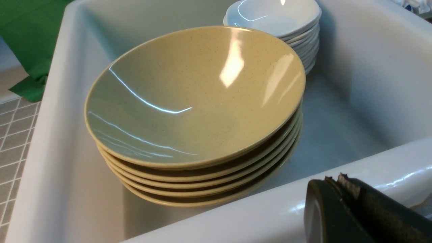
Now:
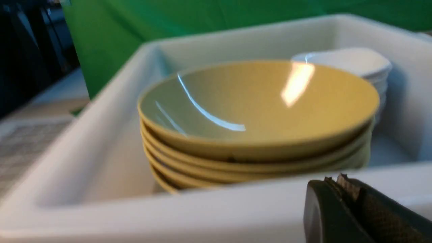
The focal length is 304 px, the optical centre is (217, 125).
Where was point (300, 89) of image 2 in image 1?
[239, 57]
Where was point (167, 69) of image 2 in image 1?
[102, 32]
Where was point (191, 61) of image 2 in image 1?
[125, 19]
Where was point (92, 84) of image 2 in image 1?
[26, 60]
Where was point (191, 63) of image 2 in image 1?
[126, 21]
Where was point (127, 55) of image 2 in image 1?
[53, 21]
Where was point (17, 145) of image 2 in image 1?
out of view
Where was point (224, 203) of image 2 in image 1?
[188, 236]
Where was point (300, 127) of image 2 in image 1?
[245, 95]
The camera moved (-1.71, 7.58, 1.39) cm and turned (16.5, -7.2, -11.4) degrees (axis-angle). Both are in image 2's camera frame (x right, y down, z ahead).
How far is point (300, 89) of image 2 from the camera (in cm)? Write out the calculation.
Same point in image 1: (239, 57)
Lens distortion: small
With the camera's turn undone = (239, 57) rotated by (-16.5, 7.2, 11.4) degrees = (282, 154)
Disparity in y = 154 - 89 = 65 px
Pixels from centre = 154 - 125 = 29 px
Depth = (focal length · move down - pixels from centre · move ahead) / disparity = (304 · 7.58 - 29 · 1.39) / 65 = (2304.32 - 40.31) / 65 = 2264.01 / 65 = 34.8 cm
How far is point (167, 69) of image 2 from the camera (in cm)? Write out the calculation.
Same point in image 1: (102, 32)
Lens distortion: small
With the camera's turn undone = (102, 32) rotated by (-16.5, 7.2, 11.4) degrees = (159, 108)
Disparity in y = 108 - 69 = 39 px
Pixels from centre = 108 - 125 = -17 px
Depth = (focal length · move down - pixels from centre · move ahead) / disparity = (304 · 7.58 - (-17) · 1.39) / 39 = (2304.32 - (-23.63)) / 39 = 2327.95 / 39 = 59.7 cm
